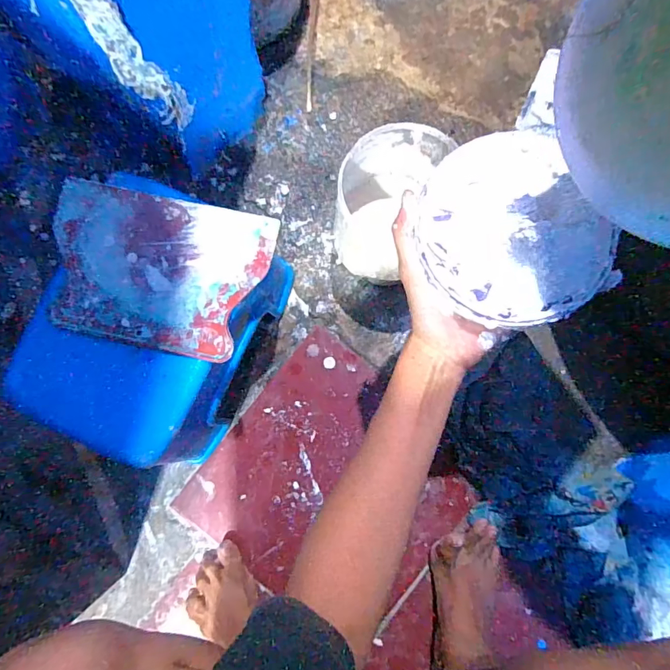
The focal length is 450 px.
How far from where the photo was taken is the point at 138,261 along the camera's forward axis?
1.406 ft

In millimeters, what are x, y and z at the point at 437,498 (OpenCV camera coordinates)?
(127, 208, 571)

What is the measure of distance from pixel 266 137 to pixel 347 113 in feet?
0.39

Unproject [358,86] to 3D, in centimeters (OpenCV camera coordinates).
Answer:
(3.0, -34.6, 64.4)

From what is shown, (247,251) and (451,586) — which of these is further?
(451,586)

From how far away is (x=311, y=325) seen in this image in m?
0.58

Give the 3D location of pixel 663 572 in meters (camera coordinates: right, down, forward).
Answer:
(0.397, 0.291, 0.562)

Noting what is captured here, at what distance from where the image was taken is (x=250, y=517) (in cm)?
55.6

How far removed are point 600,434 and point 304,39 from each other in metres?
0.66

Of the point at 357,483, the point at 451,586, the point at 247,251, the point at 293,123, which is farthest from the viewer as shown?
the point at 293,123

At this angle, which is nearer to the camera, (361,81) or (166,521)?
(166,521)

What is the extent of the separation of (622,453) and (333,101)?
1.940ft

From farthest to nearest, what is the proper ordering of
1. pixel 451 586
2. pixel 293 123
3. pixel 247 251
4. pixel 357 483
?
pixel 293 123 > pixel 451 586 > pixel 247 251 > pixel 357 483

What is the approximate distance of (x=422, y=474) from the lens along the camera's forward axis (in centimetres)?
34.6

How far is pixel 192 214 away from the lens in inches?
17.05

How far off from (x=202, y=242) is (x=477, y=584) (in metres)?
0.49

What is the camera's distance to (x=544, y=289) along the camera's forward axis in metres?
0.33

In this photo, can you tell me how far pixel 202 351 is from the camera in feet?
1.37

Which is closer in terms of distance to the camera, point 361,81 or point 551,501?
point 551,501

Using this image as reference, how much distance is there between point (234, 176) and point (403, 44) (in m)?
0.32

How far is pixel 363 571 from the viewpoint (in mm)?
315

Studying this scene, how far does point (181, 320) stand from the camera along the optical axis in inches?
16.56

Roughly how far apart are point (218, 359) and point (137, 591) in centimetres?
35.0
